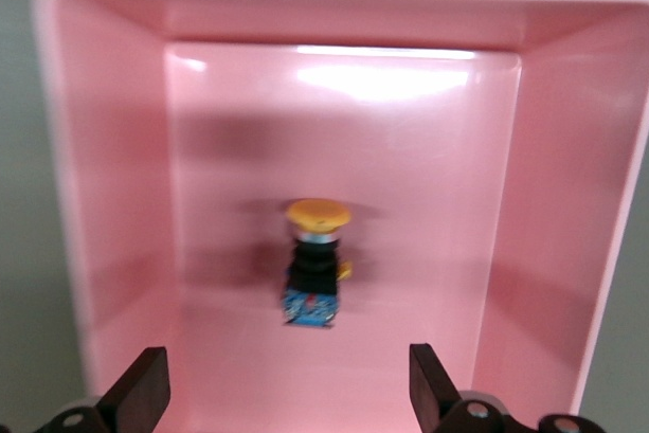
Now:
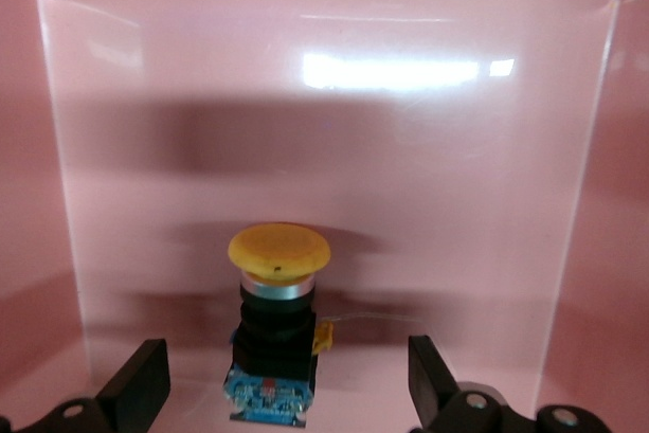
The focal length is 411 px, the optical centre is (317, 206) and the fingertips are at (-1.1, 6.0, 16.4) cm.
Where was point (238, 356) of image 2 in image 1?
[292, 280]
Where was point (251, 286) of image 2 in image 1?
[300, 237]
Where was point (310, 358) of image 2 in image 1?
[337, 282]
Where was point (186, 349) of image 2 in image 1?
[251, 283]
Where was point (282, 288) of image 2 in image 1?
[321, 236]
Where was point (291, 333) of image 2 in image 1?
[327, 265]
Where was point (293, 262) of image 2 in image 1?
[330, 219]
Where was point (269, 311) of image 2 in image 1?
[313, 251]
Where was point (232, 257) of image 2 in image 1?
[290, 217]
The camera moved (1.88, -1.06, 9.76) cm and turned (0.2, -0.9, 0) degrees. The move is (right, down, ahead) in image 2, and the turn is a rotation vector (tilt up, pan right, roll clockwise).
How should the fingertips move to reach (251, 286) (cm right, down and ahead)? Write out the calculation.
In image 1: (300, 237)
Lens distortion: small
With the camera's turn undone = (300, 237) rotated by (-0.2, 0.9, 0) degrees = (306, 238)
Disparity in x = 306 - 251 = 55 px
Pixels from centre = 306 - 317 = -11 px
Depth = (focal length · move right - pixels from centre · move ahead) / disparity = (411 · 1.88 - (-11) · 9.76) / 55 = (772.68 - (-107.36)) / 55 = 880.04 / 55 = 16.0 cm
Right of the camera = (x - centre x) · depth / focal length = (251 - 317) · 16.0 / 411 = -2.6 cm
Down from the camera = (y - centre y) · depth / focal length = (286 - 206) · 16.0 / 411 = 3.1 cm
Offset = (right, down, depth) - fingertips = (-2.6, 3.1, 16.0) - (-1.1, 6.0, 16.4) = (-1.5, -2.9, -0.4) cm
Between the fingers? no
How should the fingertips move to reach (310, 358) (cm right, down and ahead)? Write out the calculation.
In image 1: (337, 282)
Lens distortion: small
With the camera's turn undone = (337, 282) rotated by (-0.2, 0.9, 0) degrees = (343, 284)
Disparity in y = 284 - 358 = -74 px
Pixels from centre = 284 - 206 = 78 px
Depth = (focal length · move down - pixels from centre · move ahead) / disparity = (411 · (-1.06) - 78 · 9.76) / (-74) = (-435.66 - 761.28) / (-74) = -1196.94 / (-74) = 16.2 cm
Right of the camera = (x - centre x) · depth / focal length = (310 - 317) · 16.2 / 411 = -0.3 cm
Down from the camera = (y - centre y) · depth / focal length = (358 - 206) · 16.2 / 411 = 6.0 cm
Offset = (right, down, depth) - fingertips = (-0.3, 6.0, 16.2) - (-1.1, 6.0, 16.4) = (0.8, 0.0, -0.2) cm
Between the fingers? yes
